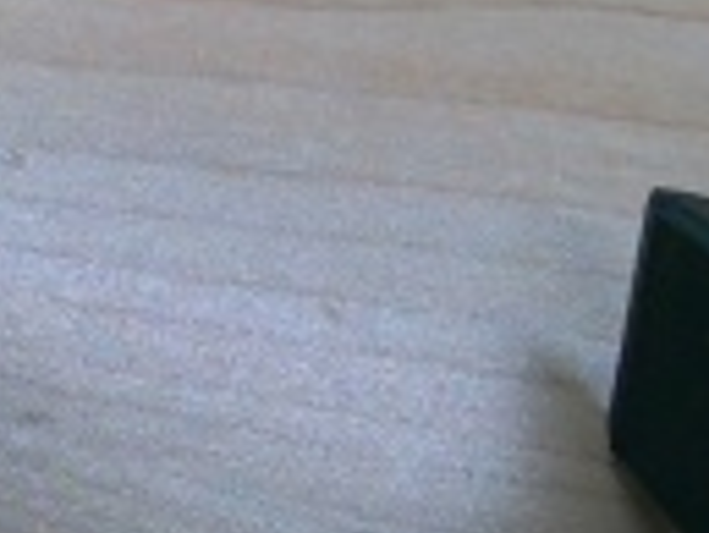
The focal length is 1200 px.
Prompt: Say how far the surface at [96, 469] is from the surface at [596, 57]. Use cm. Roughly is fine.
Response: roughly 7 cm

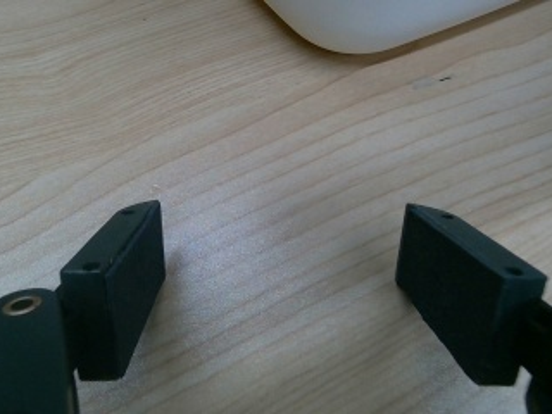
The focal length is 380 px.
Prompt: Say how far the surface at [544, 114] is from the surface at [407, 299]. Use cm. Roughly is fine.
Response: roughly 9 cm

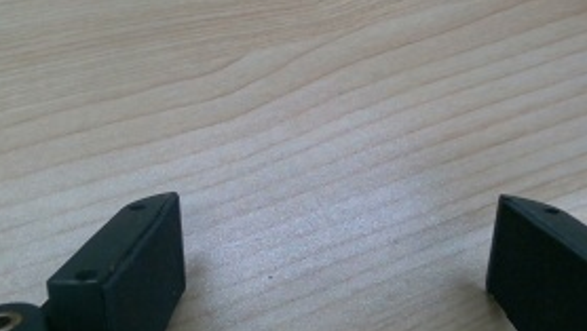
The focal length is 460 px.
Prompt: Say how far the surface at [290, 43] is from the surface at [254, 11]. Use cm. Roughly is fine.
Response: roughly 2 cm

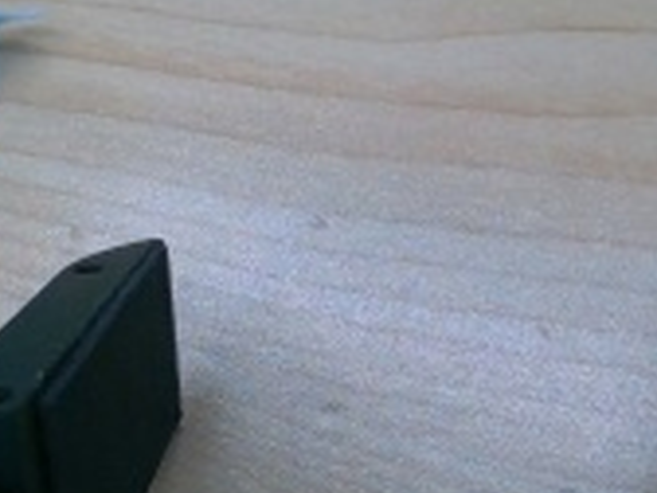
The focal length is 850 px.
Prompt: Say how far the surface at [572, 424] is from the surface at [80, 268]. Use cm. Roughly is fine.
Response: roughly 6 cm

